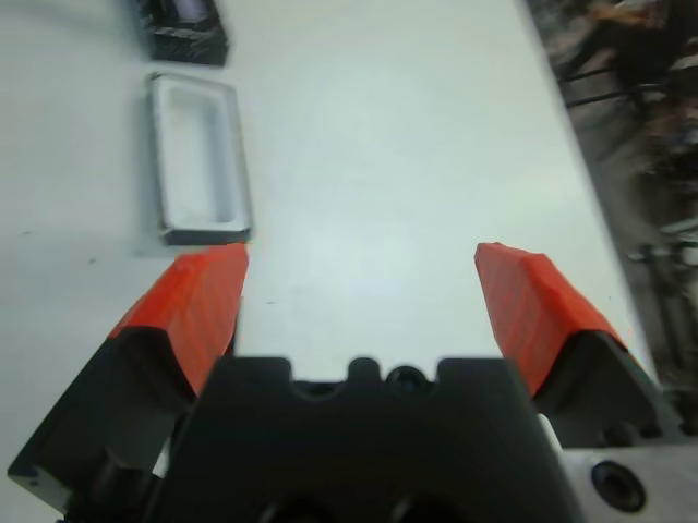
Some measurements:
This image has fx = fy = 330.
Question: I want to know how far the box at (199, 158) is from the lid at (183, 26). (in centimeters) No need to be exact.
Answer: 9cm

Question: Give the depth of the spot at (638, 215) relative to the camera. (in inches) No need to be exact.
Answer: 105in

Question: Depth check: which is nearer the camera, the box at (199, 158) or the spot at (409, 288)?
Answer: the box at (199, 158)

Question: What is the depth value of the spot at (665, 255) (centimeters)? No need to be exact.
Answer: 262cm

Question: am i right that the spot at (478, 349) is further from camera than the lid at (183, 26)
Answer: yes

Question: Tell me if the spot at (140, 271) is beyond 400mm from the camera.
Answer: no

